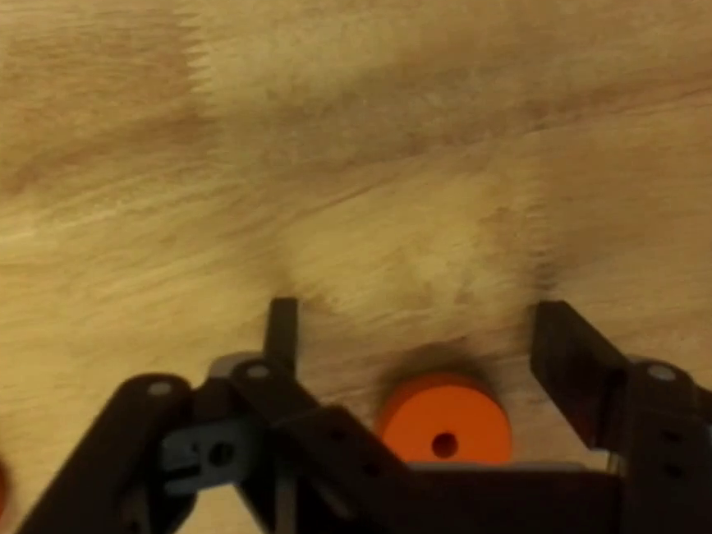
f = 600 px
Q: What's the distance to the spot at (437, 79) from the camera position?
(A) 0.570 metres (B) 1.081 metres (C) 0.301 metres (D) 0.158 metres
A: D
Q: Camera-to-spot at (415, 492) range?
(A) 0.037 metres (B) 0.017 metres (C) 0.008 metres (D) 0.081 metres
A: D
Q: What's the camera's distance to the spot at (338, 172)?
(A) 0.160 metres (B) 0.071 metres (C) 0.048 metres (D) 0.107 metres
A: A
Q: Tell me how far into the scene the spot at (206, 433) sits, measured from the camera.
(A) 0.111 metres (B) 0.059 metres (C) 0.210 metres
A: A
Q: please estimate depth for the spot at (518, 299)
(A) 0.123 metres (B) 0.173 metres
A: B
Q: Straight-line distance, the spot at (121, 119) to the spot at (206, 433)?
(A) 0.053 metres (B) 0.086 metres
A: B
Q: How much distance separates the camera from the spot at (407, 80)?
(A) 0.158 metres (B) 0.329 metres
A: A
Q: Checking: how far is the spot at (121, 119) from my camera right now?
(A) 0.150 metres (B) 0.215 metres
A: A
